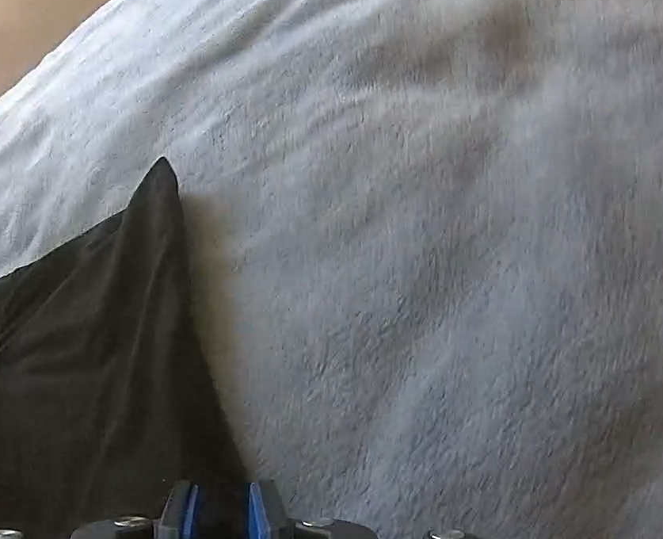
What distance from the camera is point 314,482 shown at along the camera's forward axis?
0.154 metres

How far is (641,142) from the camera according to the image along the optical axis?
0.172 meters

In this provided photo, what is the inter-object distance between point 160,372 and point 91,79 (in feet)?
1.169

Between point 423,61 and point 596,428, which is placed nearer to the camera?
point 596,428

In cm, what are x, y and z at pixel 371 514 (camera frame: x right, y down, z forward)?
(1.2, 6.1, 14.1)

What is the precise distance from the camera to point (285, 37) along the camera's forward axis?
12.52 inches

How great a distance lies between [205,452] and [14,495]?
0.101 metres

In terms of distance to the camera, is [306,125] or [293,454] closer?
[293,454]

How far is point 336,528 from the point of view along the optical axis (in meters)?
0.090

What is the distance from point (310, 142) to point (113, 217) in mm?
112

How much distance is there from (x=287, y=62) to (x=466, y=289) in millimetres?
184

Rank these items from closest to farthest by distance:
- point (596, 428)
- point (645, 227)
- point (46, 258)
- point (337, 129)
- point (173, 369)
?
point (596, 428), point (645, 227), point (173, 369), point (337, 129), point (46, 258)

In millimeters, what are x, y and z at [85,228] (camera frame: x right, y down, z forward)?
(-131, -24, 298)

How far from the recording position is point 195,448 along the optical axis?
0.172m

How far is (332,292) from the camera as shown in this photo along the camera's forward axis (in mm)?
192

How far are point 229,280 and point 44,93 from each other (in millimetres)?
424

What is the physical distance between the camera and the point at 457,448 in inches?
5.61

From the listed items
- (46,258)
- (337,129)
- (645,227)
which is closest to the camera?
(645,227)

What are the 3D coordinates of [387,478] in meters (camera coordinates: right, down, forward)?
(0.016, 0.053, 0.145)

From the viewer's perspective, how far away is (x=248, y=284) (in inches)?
8.38

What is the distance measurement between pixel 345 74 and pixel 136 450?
18.8 centimetres

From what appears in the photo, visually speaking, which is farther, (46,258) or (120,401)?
(46,258)

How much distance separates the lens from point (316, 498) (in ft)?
0.493
